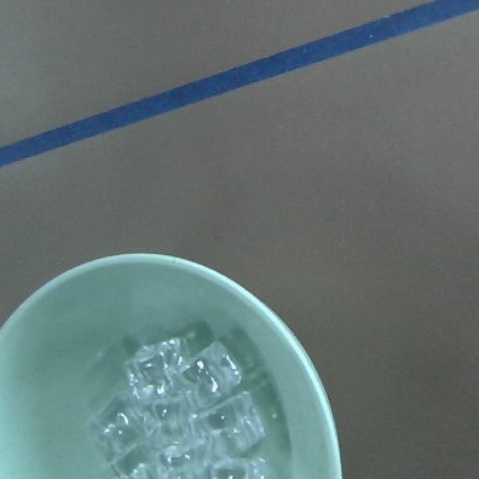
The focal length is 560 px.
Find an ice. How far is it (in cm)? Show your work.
Location: (211, 376)
Edges: (187, 391), (233, 360)
Size in pixels = √((233 − 187)² + (391 − 360)²) = 55 px
Actual size ≈ 2.3 cm
Distance = focal length × actual size ÷ size in pixels = 560 × 2.3 ÷ 55 = 23.4 cm
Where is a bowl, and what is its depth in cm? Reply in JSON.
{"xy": [44, 367], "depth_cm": 21.8}
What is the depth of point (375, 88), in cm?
23.4
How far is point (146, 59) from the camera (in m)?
0.266
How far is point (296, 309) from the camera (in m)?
0.229
